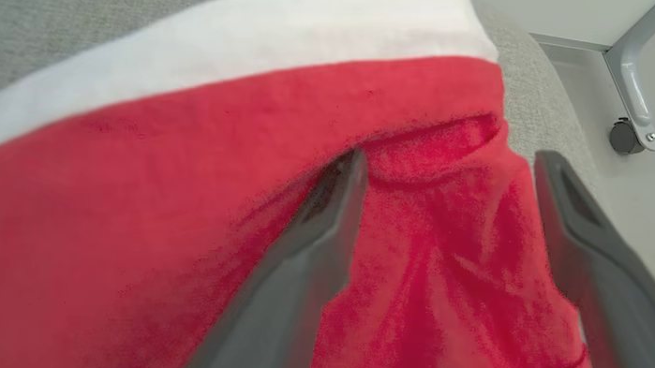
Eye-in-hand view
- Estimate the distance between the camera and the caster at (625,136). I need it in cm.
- Approximately 72.5 cm.
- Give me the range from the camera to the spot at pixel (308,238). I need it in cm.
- Approximately 8.5 cm.
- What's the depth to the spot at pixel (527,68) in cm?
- Approximately 24.6 cm.
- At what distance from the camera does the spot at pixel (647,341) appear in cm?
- Approximately 5.9 cm.
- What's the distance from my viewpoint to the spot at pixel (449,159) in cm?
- Approximately 10.8 cm.
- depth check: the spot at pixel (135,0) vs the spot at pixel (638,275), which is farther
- The spot at pixel (135,0).
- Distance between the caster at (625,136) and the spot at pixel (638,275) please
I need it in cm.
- Approximately 81.7 cm.
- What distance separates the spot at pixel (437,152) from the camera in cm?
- Approximately 10.8 cm.
